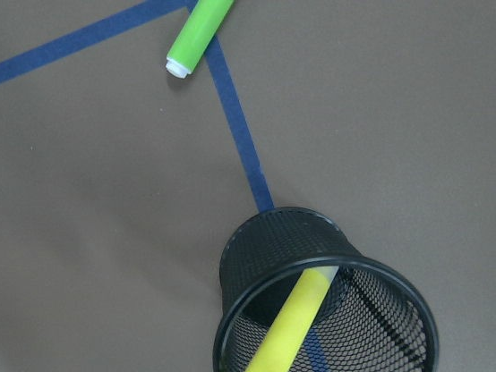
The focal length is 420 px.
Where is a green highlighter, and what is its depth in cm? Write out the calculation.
Position in the image: (208, 13)
Edge pixels: (183, 26), (209, 41)
Span in pixels = √((209 − 183)² + (41 − 26)²) = 30 px
Actual span ≈ 1.5 cm
Distance from the camera = focal length × actual span / span in pixels = 420 × 1.5 / 30 = 21.0 cm
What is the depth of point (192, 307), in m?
0.265
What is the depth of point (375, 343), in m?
0.209
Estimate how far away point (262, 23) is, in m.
0.224
